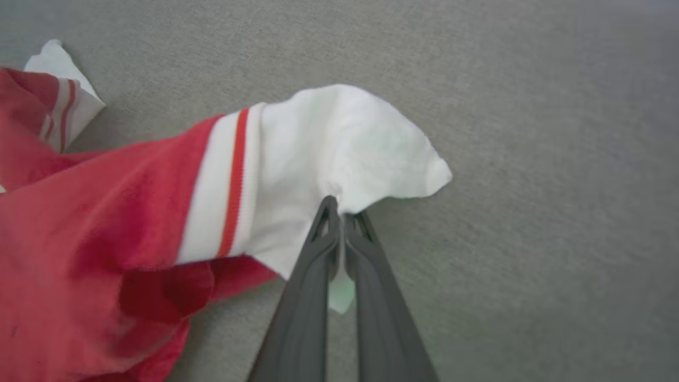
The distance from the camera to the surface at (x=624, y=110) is 6.1 inches.
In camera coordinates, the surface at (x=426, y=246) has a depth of 5.5 inches.
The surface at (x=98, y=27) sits 8.2 inches from the camera.
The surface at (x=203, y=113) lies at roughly 6.8 inches from the camera.
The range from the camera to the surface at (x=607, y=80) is 6.4 inches.
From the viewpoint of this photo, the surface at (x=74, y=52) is 8.0 inches away.
